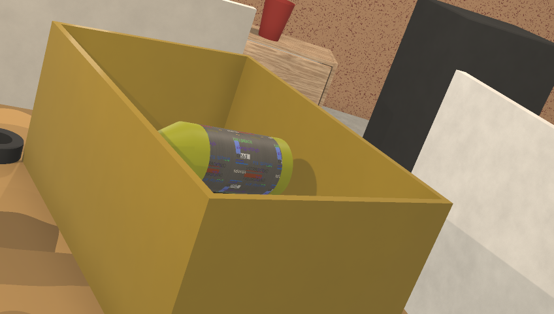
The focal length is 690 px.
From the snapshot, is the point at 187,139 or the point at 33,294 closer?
the point at 33,294

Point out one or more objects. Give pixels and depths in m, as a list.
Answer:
- bottle [232,158]: 0.682 m

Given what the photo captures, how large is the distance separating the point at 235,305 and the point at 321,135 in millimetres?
282

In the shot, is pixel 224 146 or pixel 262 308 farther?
pixel 224 146

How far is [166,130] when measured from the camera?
2.174 feet

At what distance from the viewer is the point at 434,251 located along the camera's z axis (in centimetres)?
113.6

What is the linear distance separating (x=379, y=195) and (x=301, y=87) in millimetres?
1242

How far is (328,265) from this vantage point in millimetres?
570

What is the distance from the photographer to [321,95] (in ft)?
6.370

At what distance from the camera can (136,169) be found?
557 mm

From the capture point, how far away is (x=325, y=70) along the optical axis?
189.2cm

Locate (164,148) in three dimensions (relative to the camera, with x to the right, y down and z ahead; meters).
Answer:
(-0.085, -0.006, 0.521)

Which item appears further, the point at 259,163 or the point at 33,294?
the point at 259,163

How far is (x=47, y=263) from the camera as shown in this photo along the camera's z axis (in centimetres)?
63.0

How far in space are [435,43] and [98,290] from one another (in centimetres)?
168.6

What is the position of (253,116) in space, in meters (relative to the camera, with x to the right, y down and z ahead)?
(-0.029, -0.051, 0.869)

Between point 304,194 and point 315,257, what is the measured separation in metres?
0.228

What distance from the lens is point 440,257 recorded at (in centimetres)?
112.1
